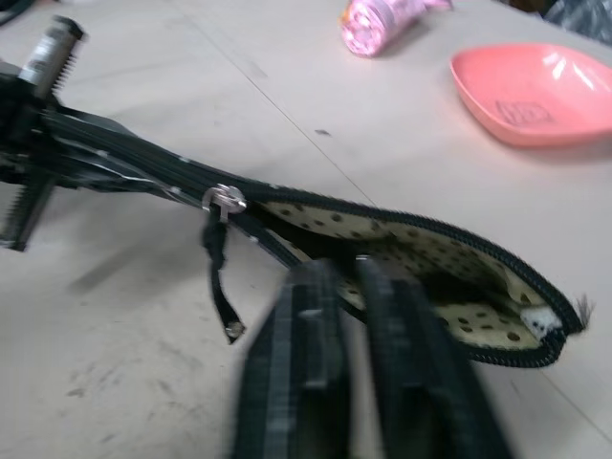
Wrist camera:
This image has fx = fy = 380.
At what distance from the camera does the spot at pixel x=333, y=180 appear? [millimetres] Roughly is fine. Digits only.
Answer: 292
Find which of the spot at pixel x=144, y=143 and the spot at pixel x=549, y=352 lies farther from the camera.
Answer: spot at pixel x=144, y=143
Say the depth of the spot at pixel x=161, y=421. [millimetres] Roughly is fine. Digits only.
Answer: 180
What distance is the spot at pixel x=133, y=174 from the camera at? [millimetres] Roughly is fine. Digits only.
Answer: 162
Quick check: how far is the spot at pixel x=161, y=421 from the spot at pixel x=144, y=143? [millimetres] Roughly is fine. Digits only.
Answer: 130
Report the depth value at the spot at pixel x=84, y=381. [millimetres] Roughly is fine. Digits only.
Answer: 192
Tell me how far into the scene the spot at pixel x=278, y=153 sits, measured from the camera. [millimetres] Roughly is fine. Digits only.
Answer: 312
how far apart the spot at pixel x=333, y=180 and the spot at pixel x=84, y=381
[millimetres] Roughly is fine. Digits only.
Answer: 205
